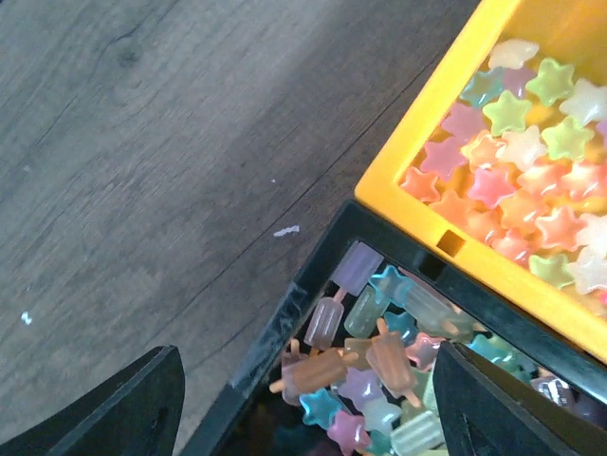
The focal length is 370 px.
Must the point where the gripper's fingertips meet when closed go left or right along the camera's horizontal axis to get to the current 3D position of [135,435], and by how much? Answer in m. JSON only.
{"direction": "left", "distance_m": 0.035}

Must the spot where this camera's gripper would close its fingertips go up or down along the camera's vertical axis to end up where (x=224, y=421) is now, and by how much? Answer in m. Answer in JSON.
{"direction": "down", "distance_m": 0.033}

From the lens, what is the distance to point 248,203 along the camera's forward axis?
0.693 feet

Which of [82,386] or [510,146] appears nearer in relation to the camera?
[510,146]

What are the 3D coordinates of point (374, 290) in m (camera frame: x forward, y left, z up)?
(0.190, -0.034, -0.030)

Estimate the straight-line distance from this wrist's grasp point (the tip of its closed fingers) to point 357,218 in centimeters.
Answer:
5.0

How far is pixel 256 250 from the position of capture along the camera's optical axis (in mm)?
211

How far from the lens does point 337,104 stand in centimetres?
20.1

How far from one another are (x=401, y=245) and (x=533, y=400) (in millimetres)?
62

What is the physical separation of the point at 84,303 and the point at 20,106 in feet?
0.443

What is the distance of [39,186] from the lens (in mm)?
238

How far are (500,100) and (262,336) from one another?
0.509 feet

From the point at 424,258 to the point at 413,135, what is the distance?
0.130 ft

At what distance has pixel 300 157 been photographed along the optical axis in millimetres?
206

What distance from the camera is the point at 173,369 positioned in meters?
0.089

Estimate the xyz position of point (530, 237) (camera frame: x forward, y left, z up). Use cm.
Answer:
(17.9, -10.8, -0.3)

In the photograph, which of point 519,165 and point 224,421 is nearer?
point 224,421

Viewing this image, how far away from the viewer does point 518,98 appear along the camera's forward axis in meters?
0.177

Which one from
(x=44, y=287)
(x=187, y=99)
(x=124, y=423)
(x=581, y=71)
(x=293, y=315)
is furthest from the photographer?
(x=44, y=287)

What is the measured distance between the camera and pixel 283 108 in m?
0.207

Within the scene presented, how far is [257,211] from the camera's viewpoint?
0.210 m

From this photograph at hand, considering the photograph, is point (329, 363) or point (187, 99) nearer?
point (329, 363)

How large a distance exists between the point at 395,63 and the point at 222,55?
0.098m

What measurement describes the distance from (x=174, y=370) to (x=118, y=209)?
6.59 inches

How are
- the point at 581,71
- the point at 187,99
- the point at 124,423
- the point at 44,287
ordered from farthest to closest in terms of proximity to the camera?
the point at 44,287 → the point at 187,99 → the point at 581,71 → the point at 124,423

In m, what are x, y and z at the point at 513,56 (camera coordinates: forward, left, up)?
(0.174, -0.098, 0.083)

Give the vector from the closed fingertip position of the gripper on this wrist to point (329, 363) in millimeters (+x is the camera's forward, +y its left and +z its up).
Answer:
(95, -11, -33)
